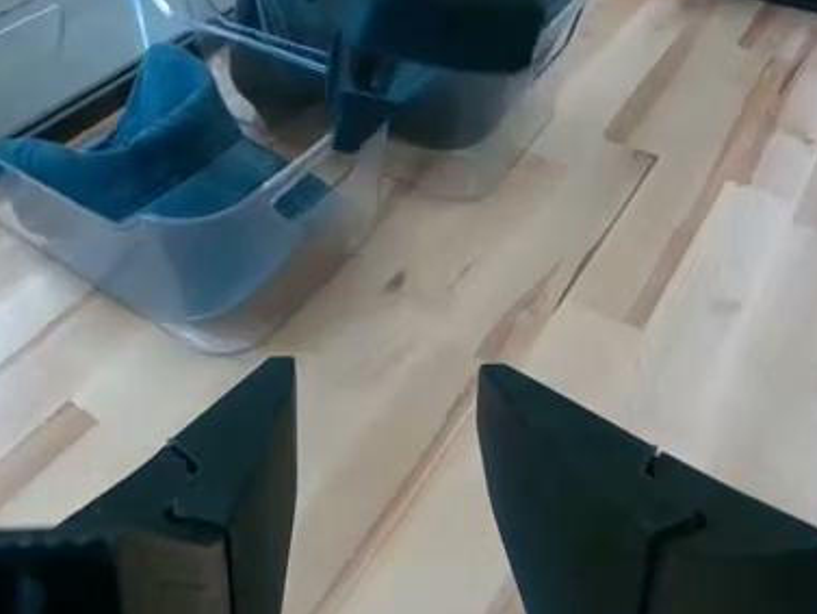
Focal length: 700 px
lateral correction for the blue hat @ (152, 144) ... left
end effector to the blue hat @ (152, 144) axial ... 11.4 inches
